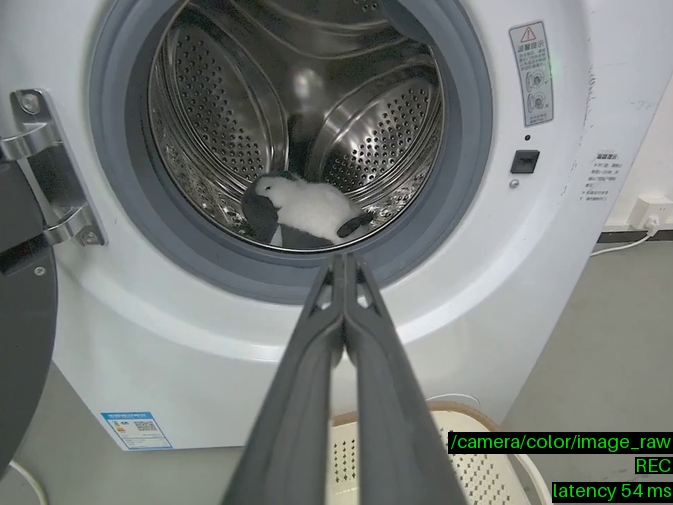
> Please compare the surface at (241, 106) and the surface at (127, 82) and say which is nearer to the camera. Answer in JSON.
{"value": "surface at (127, 82)"}
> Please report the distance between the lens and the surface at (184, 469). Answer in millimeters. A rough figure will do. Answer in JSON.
{"value_mm": 542}
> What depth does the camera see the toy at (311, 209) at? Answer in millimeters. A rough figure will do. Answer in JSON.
{"value_mm": 510}
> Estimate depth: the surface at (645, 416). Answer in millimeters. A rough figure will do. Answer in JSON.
{"value_mm": 583}
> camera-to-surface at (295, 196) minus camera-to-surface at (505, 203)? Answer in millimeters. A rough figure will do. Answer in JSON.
{"value_mm": 195}
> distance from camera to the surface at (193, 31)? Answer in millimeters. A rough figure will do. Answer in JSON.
{"value_mm": 562}
